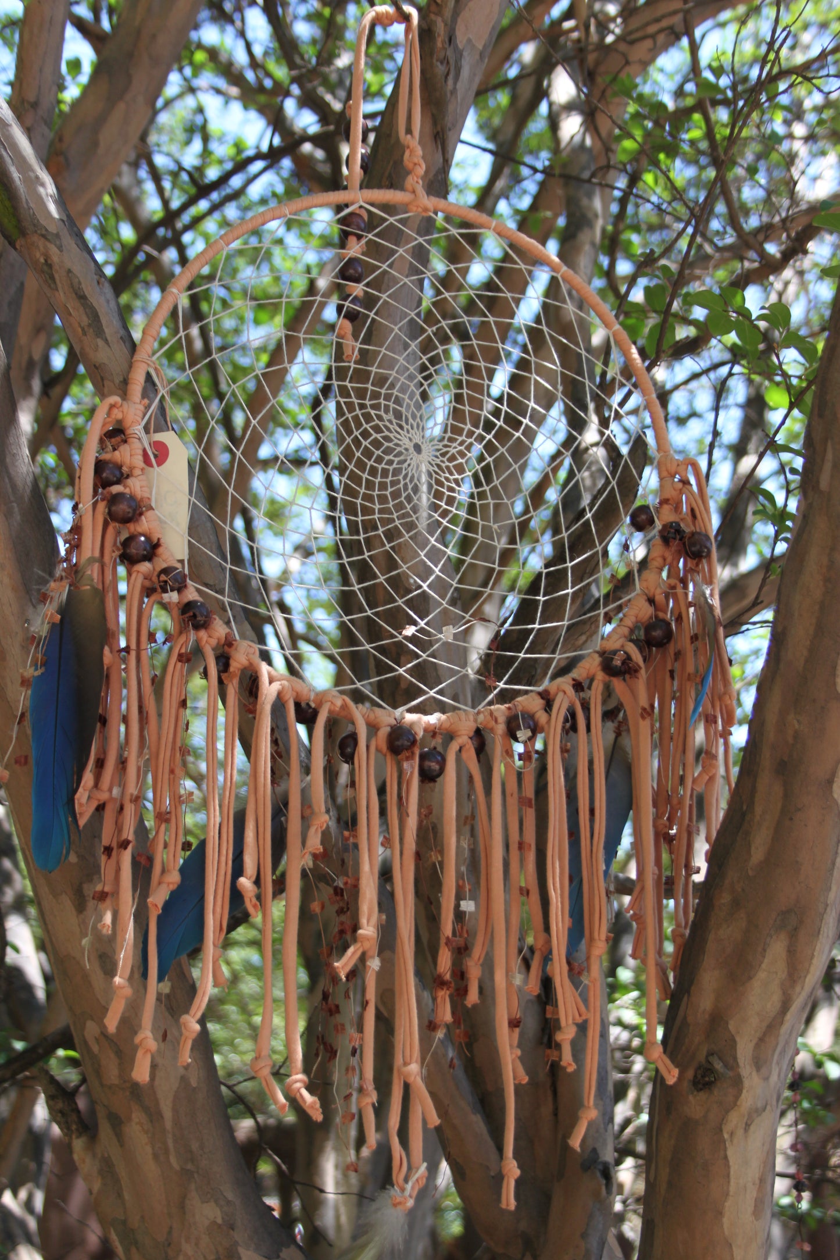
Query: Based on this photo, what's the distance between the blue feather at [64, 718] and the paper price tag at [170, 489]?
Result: Approximately 14.8 centimetres
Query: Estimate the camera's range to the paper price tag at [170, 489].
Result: Approximately 92.7 centimetres
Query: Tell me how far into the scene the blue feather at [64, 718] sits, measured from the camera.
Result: Approximately 86.6 centimetres
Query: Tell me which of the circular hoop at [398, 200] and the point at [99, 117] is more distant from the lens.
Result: The point at [99, 117]
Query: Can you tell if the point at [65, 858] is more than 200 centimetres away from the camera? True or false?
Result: False
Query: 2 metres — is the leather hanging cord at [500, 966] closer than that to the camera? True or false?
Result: True
